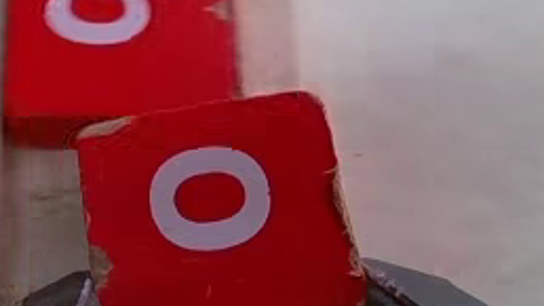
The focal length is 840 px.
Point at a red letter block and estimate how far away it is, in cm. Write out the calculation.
Pixel: (119, 28)
Opposite edges: (7, 41), (232, 41)
Span in the image = 232 − 7 = 225 px
Actual span ≈ 3.3 cm
Distance from the camera = focal length × actual span / span in the image = 840 × 3.3 / 225 = 12.3 cm
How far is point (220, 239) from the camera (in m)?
0.098
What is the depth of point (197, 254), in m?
0.098
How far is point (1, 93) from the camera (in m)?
0.125
